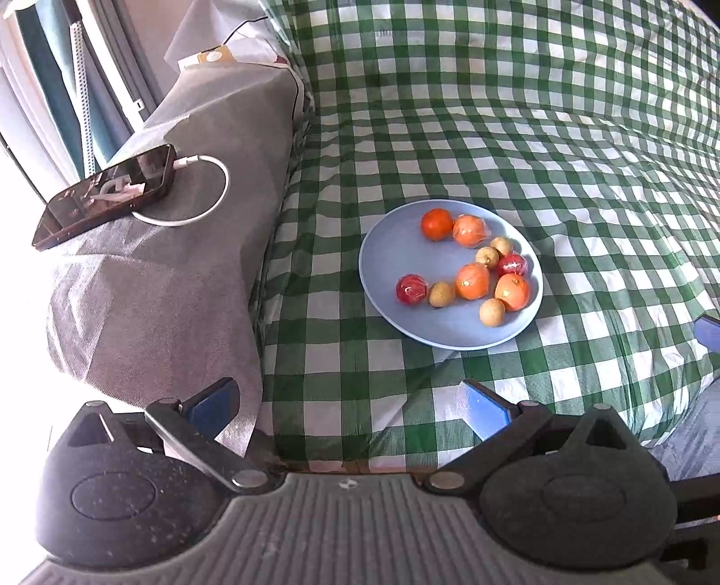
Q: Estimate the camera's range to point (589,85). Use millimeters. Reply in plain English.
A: From the lens, point (589,85) is about 466 millimeters away.
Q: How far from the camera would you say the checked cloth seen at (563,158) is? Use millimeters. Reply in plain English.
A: From the viewpoint of this photo, the checked cloth seen at (563,158) is 445 millimeters away.
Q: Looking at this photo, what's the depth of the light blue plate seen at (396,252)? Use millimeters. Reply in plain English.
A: The light blue plate seen at (396,252) appears at a camera distance of 354 millimeters.
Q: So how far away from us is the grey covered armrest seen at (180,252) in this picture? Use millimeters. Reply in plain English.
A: The camera is separated from the grey covered armrest seen at (180,252) by 224 millimeters.
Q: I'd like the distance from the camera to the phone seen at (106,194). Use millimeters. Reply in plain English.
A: The distance between the lens and the phone seen at (106,194) is 219 millimeters.
